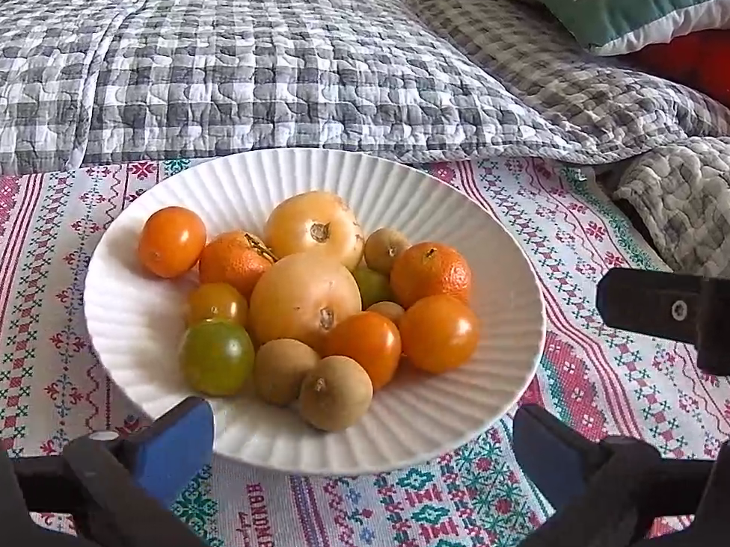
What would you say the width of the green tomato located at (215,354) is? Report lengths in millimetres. 28 millimetres
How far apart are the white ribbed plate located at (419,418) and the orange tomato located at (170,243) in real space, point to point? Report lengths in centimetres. 13.5 centimetres
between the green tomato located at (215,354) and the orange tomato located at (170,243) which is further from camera the orange tomato
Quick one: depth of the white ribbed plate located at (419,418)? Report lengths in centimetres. 21.2 centimetres
